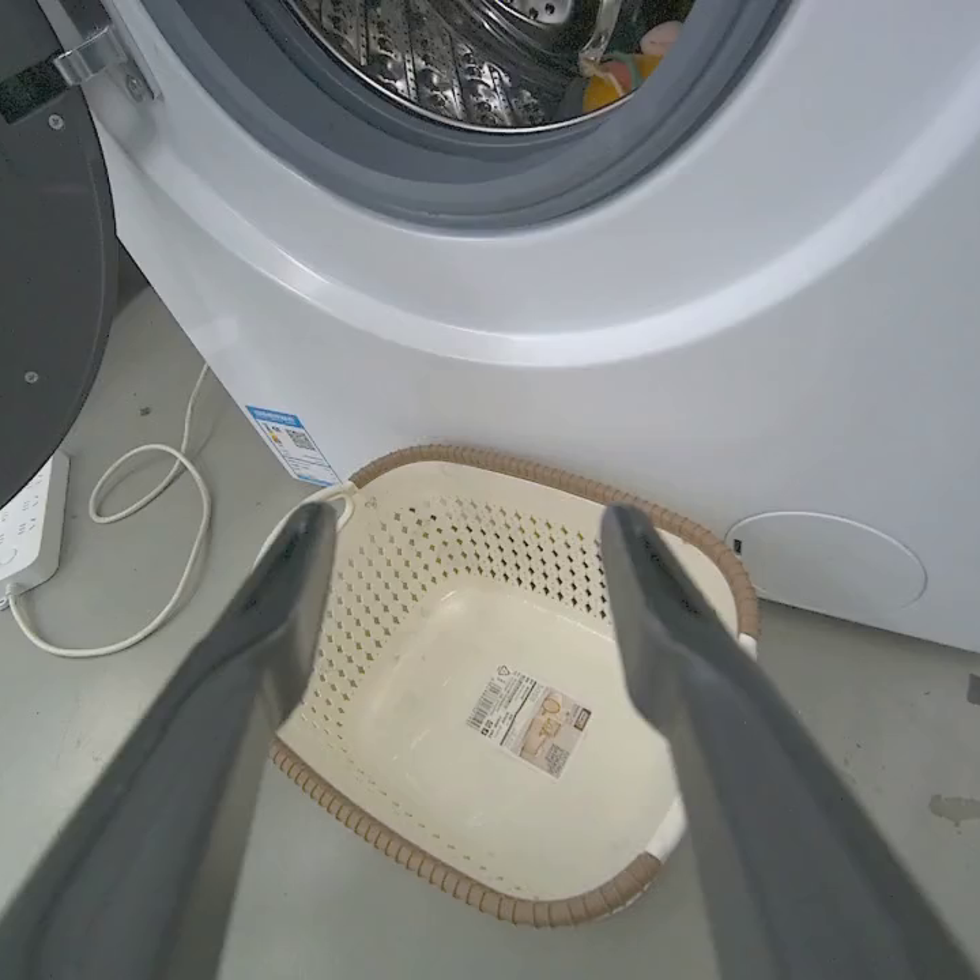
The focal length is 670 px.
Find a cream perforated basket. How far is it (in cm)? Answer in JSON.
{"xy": [527, 814], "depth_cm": 45.4}
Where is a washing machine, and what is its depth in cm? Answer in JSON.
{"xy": [794, 260], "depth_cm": 28.4}
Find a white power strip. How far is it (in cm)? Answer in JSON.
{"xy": [25, 528], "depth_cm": 81.5}
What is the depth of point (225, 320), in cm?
52.5
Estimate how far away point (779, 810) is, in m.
0.07
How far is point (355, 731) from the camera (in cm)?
52.1
